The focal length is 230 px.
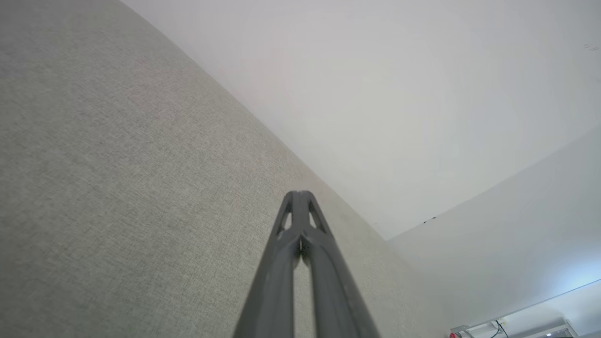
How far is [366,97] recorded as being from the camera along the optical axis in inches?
23.99

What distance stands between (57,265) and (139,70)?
0.769 feet

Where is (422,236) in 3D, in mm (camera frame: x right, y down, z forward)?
(468, 259, 910)

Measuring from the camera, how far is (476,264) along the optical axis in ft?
3.306

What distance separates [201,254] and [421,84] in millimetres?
619

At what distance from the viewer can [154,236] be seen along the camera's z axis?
0.181 meters

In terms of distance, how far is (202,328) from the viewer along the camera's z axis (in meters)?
0.174

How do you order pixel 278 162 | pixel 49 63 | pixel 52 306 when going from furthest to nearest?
1. pixel 278 162
2. pixel 49 63
3. pixel 52 306

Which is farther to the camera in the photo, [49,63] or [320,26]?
[320,26]

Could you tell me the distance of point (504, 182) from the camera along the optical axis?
0.761 meters

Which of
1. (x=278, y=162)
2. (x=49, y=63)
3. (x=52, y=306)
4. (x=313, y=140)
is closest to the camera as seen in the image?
(x=52, y=306)

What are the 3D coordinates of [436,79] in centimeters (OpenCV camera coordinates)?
(33.7, -22.4, 57.3)

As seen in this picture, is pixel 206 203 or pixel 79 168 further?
pixel 206 203

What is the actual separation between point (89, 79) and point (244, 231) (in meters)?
0.214

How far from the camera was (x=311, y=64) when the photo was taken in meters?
0.566

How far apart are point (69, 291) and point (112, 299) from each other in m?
0.024

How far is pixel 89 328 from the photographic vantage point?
0.132 meters

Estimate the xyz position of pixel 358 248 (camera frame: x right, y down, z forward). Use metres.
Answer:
(0.101, 0.141, 0.419)

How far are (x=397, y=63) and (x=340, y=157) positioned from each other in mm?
292

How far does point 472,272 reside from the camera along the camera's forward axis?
40.80 inches

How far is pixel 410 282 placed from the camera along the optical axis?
1.725 ft

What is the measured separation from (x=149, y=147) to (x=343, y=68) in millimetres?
487

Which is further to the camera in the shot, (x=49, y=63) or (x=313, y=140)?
(x=313, y=140)
